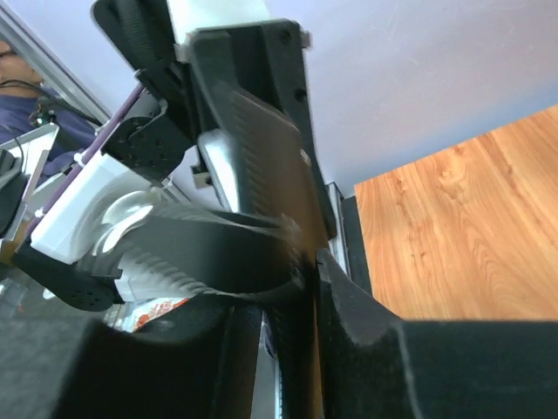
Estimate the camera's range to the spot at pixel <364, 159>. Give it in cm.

Depth: 73.6 centimetres.

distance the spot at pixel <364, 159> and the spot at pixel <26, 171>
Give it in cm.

Approximately 55.5 centimetres.

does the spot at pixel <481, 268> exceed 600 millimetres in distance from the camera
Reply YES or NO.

NO.

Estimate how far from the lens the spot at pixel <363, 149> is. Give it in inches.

Looks like 28.4 inches.

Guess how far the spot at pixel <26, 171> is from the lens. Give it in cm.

About 54.0 centimetres from the camera.

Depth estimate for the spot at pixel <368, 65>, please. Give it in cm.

Close to 61.3 centimetres.

